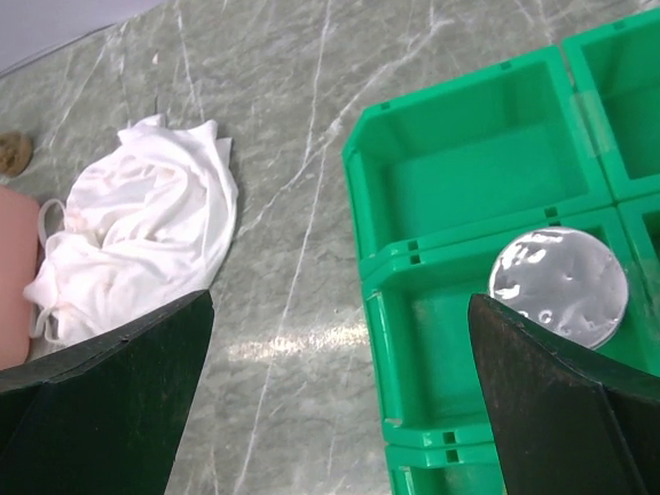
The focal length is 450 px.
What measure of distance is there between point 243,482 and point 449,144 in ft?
1.12

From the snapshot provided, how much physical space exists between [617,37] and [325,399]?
34.1 cm

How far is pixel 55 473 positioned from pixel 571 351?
98mm

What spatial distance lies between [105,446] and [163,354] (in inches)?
1.09

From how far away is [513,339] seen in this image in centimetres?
10.3

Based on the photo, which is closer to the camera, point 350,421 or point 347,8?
point 350,421

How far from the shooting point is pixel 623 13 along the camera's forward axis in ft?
1.17

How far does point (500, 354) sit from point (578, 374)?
1.43 inches

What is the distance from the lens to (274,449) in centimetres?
38.8

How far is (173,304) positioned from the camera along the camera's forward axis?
131 mm

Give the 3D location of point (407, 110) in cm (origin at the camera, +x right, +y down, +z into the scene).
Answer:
(5.8, -10.3, 33.4)

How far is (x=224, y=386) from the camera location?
1.390 feet

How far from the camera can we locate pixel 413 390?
1.081 ft

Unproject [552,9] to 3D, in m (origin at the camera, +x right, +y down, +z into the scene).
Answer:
(0.197, -0.210, 0.383)

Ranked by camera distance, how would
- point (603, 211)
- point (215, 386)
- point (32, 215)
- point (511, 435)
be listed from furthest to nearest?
point (32, 215) → point (215, 386) → point (603, 211) → point (511, 435)

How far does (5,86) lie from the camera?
0.72m

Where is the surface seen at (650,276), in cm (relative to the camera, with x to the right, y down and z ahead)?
(17.7, 1.6, 23.8)

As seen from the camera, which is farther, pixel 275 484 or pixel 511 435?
pixel 275 484

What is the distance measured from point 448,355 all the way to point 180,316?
10.45 inches

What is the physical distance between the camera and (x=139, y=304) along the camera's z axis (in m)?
0.47

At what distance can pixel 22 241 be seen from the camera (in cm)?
55.7

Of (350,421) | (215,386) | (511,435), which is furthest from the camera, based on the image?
(215,386)

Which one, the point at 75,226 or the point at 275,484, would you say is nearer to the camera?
the point at 275,484
